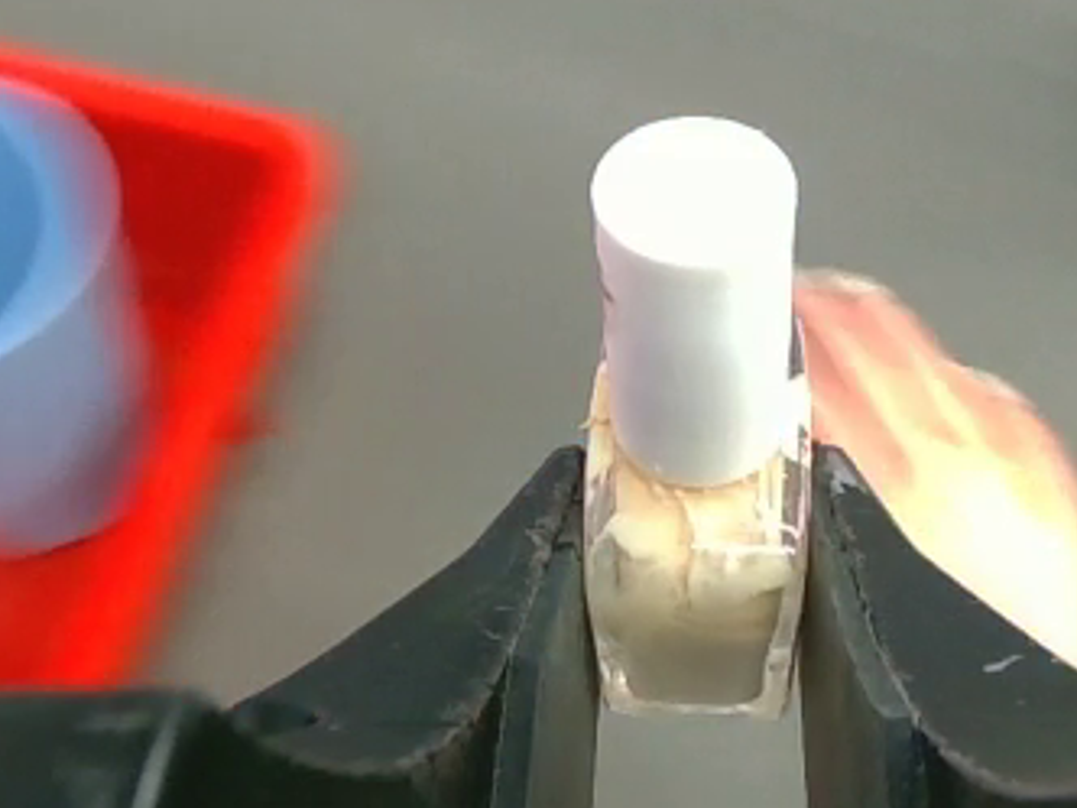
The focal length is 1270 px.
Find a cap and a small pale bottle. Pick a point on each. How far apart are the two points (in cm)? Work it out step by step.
Cap: at (692, 199), depth ≈ 9.4 cm
Small pale bottle: at (699, 410), depth ≈ 10.5 cm
Gap across the image ≈ 1.6 cm
Depth gap = 10.5 - 9.4 = 1.1 cm
Distance = √(gap across the image² + depth gap²) = √(1.6² + 1.1²) = 1.9 cm
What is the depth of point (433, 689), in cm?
8.0
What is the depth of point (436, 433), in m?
0.417
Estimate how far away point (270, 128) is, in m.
0.370
